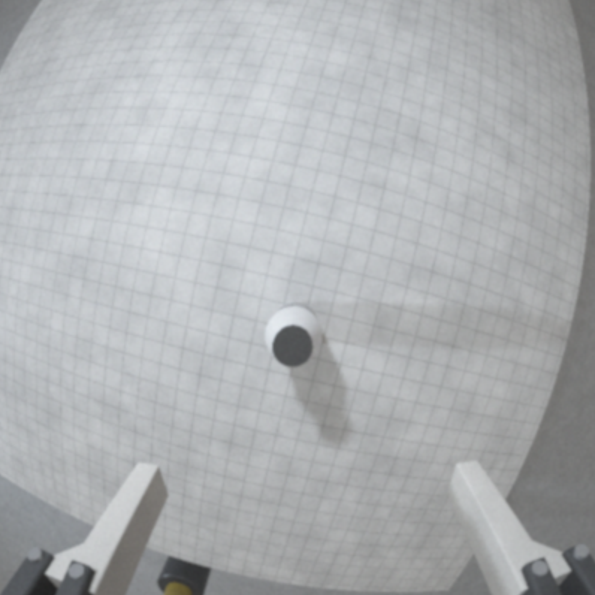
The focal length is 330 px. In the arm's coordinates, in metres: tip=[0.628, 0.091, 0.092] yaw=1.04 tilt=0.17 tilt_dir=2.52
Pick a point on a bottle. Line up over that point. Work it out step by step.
Bottle: pixel (292, 337)
Going straight down, the gripper lands at: (303, 360)
Gap right in the image ≈ -0.008 m
Gap up in the image ≈ 0.027 m
Image right, in the arm's axes = (cos(yaw), sin(yaw)) = (cos(1.04), sin(1.04)) = (0.506, 0.862)
Image up, in the arm's axes = (-sin(yaw), cos(yaw)) = (-0.862, 0.506)
Move = gap right × image right + gap up × image up = -0.008 × (0.506, 0.862) + 0.027 × (-0.862, 0.506) = (-0.027, 0.007) m
Target = tip + move = (0.628, 0.091) + (-0.027, 0.007) = (0.601, 0.098) m
Length of the move = √((-0.027)² + 0.007²) = 0.028 m
Already lined up (within 0.02 m)? 0.028 ≥ 0.02, so no
